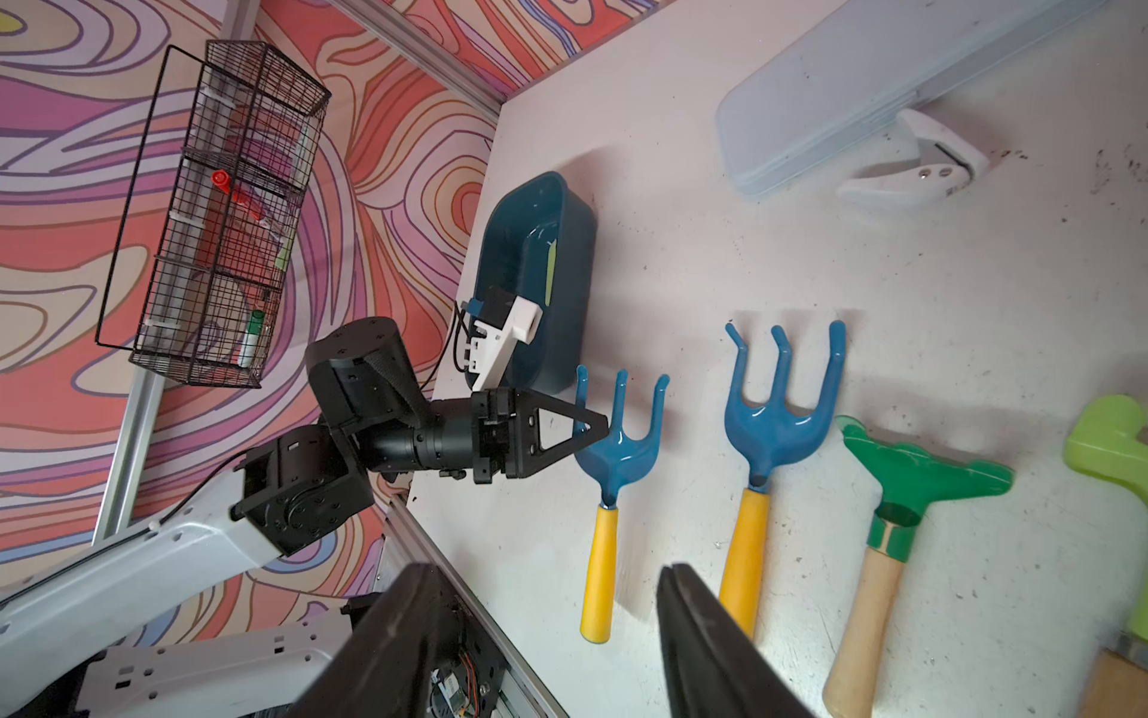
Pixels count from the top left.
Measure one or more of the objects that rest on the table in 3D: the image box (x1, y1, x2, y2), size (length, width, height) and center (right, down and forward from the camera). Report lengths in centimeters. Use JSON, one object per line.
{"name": "white plastic clip", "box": [837, 109, 990, 208], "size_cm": [5.5, 4.8, 2.4], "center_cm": [21.6, -10.4, 26.6]}

